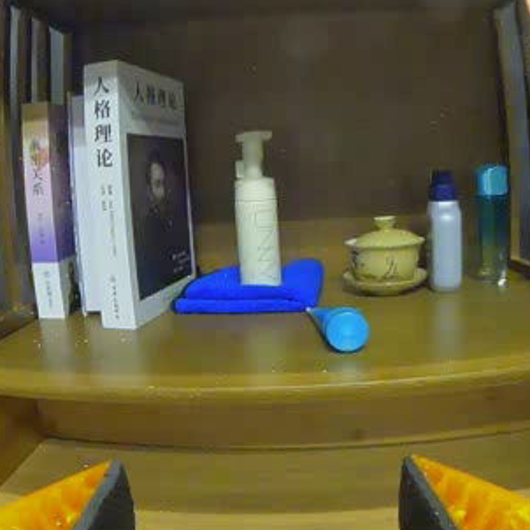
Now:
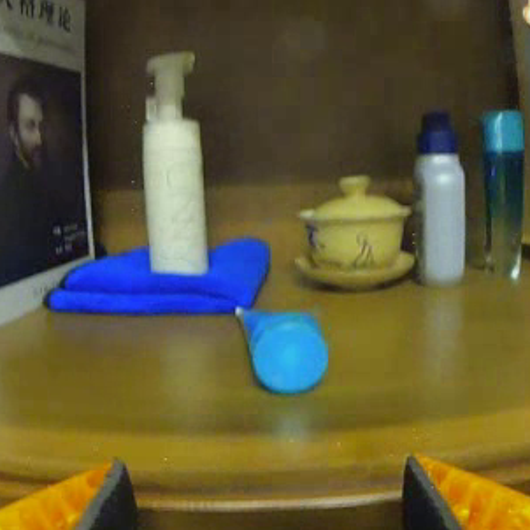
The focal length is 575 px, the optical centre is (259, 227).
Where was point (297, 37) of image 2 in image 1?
[342, 105]
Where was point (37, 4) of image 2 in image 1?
[156, 93]
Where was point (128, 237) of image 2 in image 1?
[221, 258]
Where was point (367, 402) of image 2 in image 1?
[389, 356]
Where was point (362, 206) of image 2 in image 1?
[390, 236]
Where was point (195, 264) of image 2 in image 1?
[273, 278]
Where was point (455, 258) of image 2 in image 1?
[455, 272]
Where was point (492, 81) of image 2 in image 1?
[490, 132]
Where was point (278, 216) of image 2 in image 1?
[330, 243]
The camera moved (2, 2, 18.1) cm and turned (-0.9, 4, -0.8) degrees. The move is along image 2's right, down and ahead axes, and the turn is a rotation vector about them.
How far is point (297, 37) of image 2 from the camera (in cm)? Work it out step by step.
Match in image 1: (342, 105)
Lens distortion: too large to triangulate
Depth by eye ≈ 49.4 cm
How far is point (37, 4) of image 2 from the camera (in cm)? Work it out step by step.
Match in image 1: (156, 93)
Lens distortion: too large to triangulate
Depth by eye ≈ 36.7 cm
